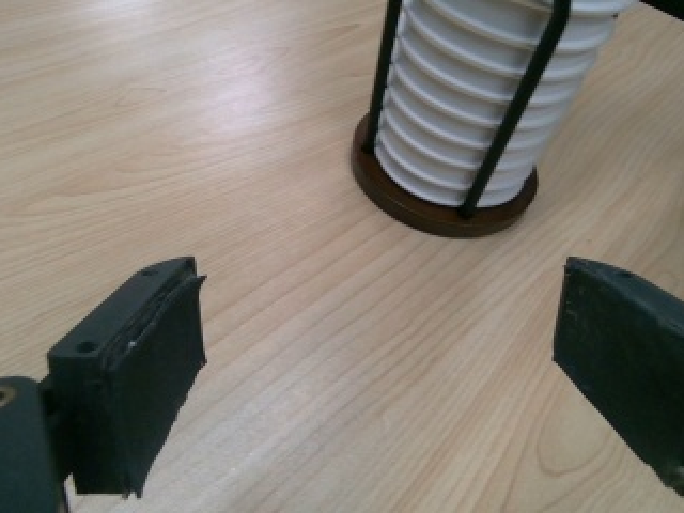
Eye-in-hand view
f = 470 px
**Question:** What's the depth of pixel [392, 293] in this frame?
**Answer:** 21.7 cm

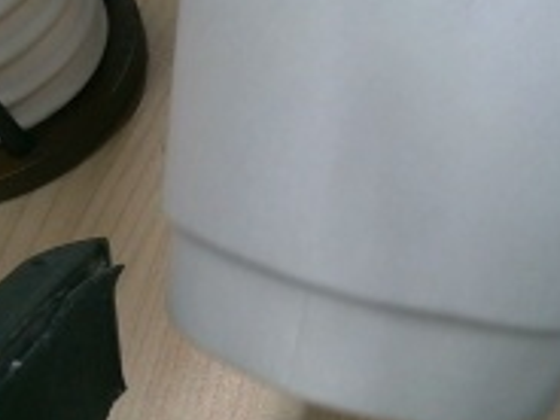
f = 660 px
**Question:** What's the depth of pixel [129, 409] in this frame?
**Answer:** 16.8 cm

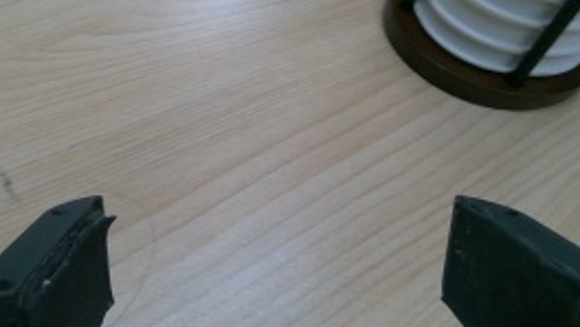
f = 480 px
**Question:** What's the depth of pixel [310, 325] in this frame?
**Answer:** 16.2 cm

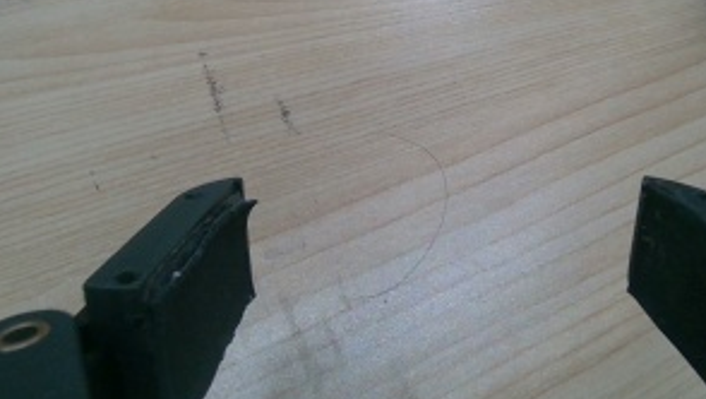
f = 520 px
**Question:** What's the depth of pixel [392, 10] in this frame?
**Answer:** 20.8 cm

